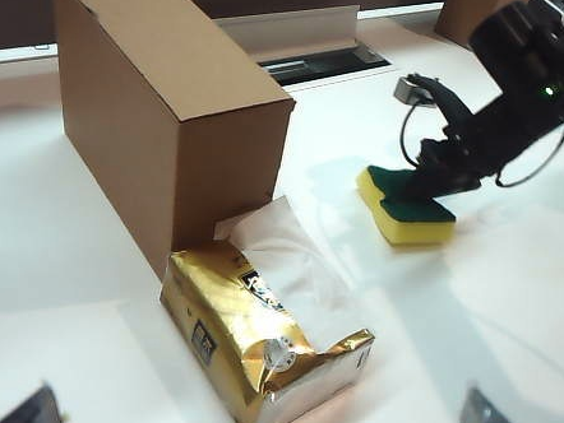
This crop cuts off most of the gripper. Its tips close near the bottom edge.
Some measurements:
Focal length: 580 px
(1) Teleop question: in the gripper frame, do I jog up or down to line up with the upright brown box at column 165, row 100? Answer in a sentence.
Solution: It's down in the gripper's frame.
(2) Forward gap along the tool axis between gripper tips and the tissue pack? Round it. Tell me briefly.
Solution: 22 cm or so.
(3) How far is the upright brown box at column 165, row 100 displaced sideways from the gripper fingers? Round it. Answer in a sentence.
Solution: It's 9 cm to the left.
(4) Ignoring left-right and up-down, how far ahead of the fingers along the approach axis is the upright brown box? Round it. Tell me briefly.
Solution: Looks like 29 cm.
